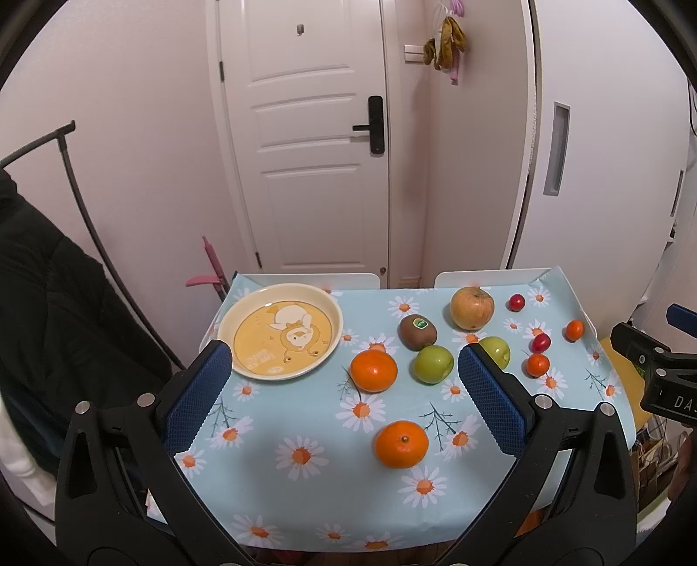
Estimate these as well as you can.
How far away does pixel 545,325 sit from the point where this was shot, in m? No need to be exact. It's 0.38 m away.
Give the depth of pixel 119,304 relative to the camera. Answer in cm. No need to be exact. Roughly 45 cm.
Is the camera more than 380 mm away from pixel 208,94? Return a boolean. True
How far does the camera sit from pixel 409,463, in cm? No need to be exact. Somewhere near 22 cm.
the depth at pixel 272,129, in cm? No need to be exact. Depth: 111 cm.
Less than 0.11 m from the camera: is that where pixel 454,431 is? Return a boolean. False
